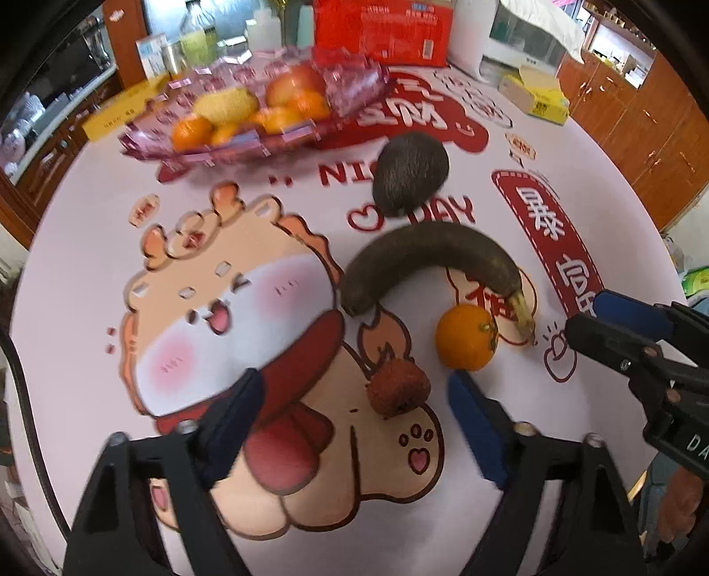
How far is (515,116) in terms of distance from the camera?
33.3cm

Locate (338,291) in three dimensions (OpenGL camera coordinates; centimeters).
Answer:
(-0.9, 0.6, -17.7)

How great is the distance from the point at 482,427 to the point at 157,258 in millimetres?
237

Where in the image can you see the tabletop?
[66,274]

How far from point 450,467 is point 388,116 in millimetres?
351

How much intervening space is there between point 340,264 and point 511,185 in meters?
0.214

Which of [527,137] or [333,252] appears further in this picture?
[527,137]

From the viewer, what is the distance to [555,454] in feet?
0.169

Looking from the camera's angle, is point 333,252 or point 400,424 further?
point 333,252

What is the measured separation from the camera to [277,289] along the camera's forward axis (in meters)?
0.175

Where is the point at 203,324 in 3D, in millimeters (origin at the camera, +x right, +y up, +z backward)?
(-98, -16, -161)

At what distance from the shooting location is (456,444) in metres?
0.142

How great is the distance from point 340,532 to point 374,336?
12.5 centimetres

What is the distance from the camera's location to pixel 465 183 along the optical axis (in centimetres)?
23.2

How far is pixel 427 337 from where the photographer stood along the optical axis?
0.552 ft

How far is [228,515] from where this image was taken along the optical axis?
0.373 feet

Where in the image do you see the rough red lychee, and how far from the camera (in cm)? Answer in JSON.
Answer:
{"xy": [399, 387], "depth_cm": 13.0}

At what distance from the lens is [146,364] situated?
0.145 meters

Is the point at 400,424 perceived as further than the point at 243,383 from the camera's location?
Yes
